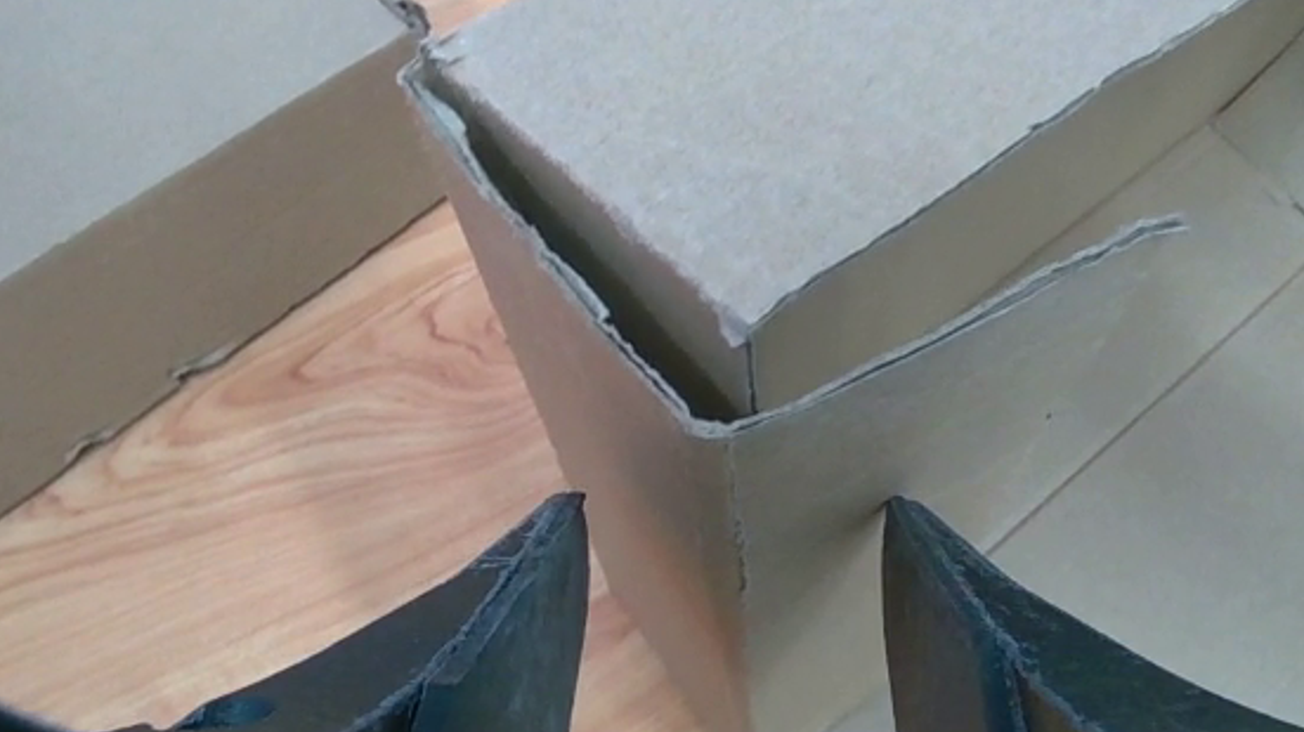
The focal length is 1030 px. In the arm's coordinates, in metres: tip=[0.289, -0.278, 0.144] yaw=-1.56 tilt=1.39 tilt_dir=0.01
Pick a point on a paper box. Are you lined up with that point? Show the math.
Paper box: pixel (794, 131)
Where the gripper would land if lowered straight down: (731, 519)
Offset right in the image ≈ 0.004 m
Offset up in the image ≈ 0.026 m
Image right, in the arm's axes = (cos(yaw), sin(yaw)) = (cos(-1.56), sin(-1.56)) = (0.011, -1.000)
Image up, in the arm's axes = (-sin(yaw), cos(yaw)) = (1.000, 0.011)
Move = offset right × image right + offset up × image up = 0.004 × (0.011, -1.000) + 0.026 × (1.000, 0.011) = (0.026, -0.004) m
Target = tip + move = (0.289, -0.278) + (0.026, -0.004) = (0.315, -0.282) m
Distance to move = √(0.026² + (-0.004)²) = 0.026 m
Lined up (within 0.02 m)? 0.026 ≥ 0.02, so no
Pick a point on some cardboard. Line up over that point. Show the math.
Cardboard: pixel (72, 154)
Where the gripper would land if lowered straight down: (731, 519)
Offset right in the image ≈ -0.161 m
Offset up in the image ≈ 0.114 m
Image right, in the arm's axes = (cos(yaw), sin(yaw)) = (cos(-1.56), sin(-1.56)) = (0.011, -1.000)
Image up, in the arm's axes = (-sin(yaw), cos(yaw)) = (1.000, 0.011)
Move = offset right × image right + offset up × image up = -0.161 × (0.011, -1.000) + 0.114 × (1.000, 0.011) = (0.112, 0.162) m
Target = tip + move = (0.289, -0.278) + (0.112, 0.162) = (0.401, -0.116) m
Distance to move = √(0.112² + 0.162²) = 0.197 m
Already lined up (within 0.02 m)? 0.197 ≥ 0.02, so no
